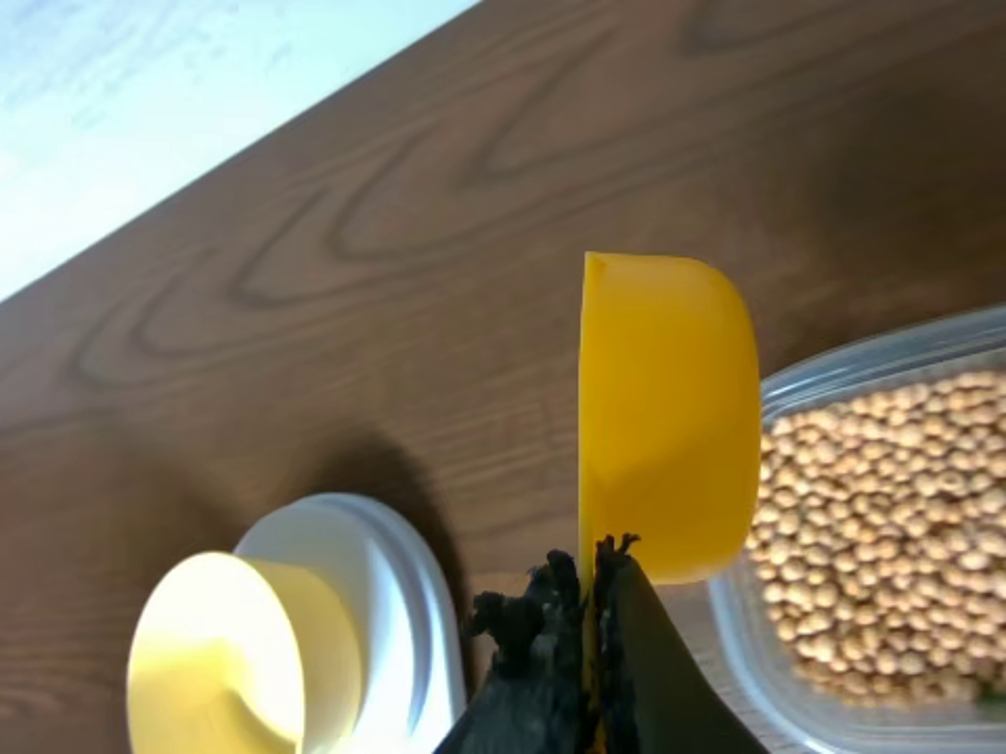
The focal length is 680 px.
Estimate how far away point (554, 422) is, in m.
0.329
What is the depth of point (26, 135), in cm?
42.6
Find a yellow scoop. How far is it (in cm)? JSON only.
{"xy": [669, 373], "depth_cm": 11.3}
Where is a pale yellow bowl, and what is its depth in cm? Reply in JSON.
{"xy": [246, 667], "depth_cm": 33.8}
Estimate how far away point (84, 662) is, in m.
0.471
